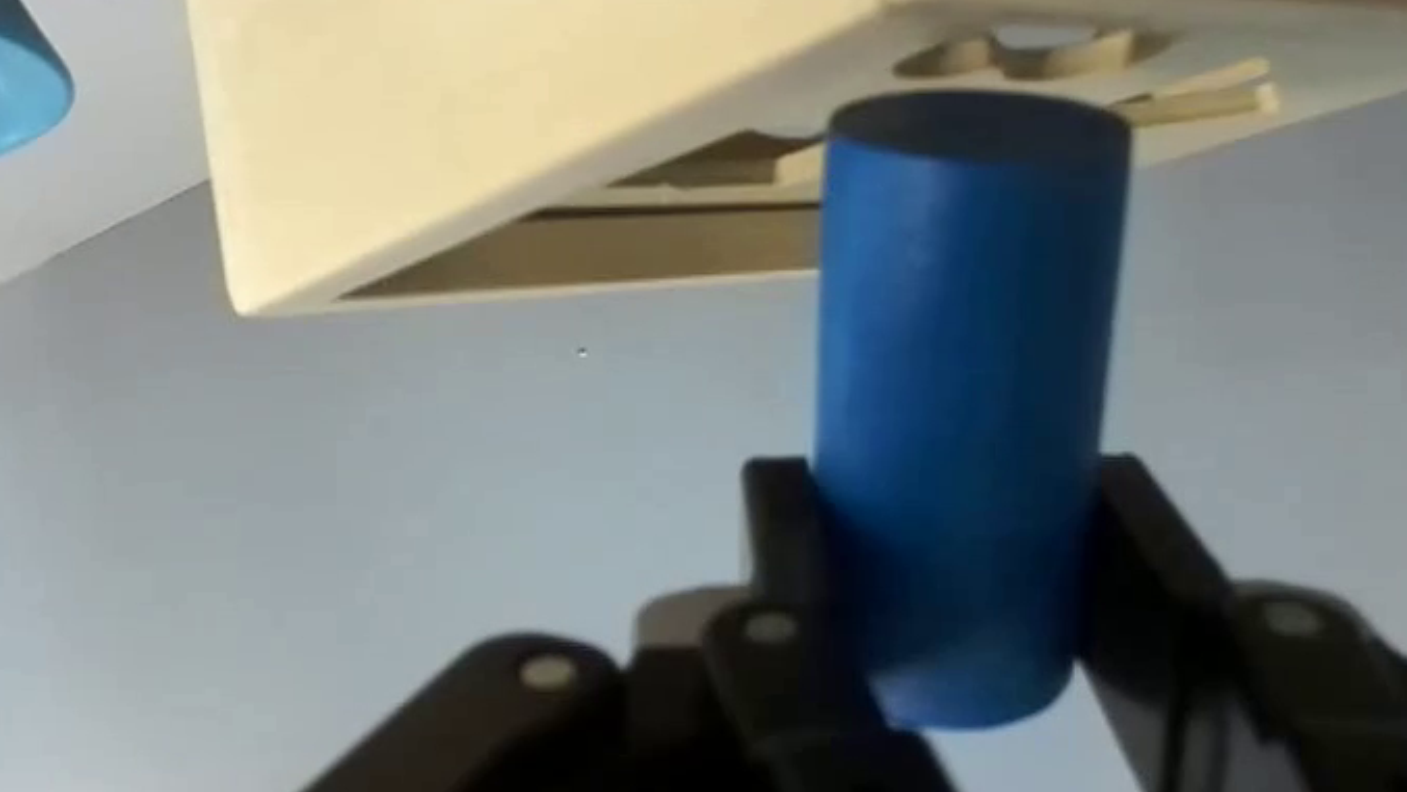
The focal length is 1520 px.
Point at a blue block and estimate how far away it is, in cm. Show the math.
Pixel: (971, 321)
Edges: (814, 397), (1102, 421)
Size in pixels = √((1102 - 814)² + (421 - 397)²) = 289 px
True size ≈ 2.8 cm
Distance from the camera = focal length · true size / size in pixels = 1520 · 2.8 / 289 = 14.7 cm
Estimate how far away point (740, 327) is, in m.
0.513
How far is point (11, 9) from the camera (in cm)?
31.7
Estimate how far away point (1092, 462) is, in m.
0.150
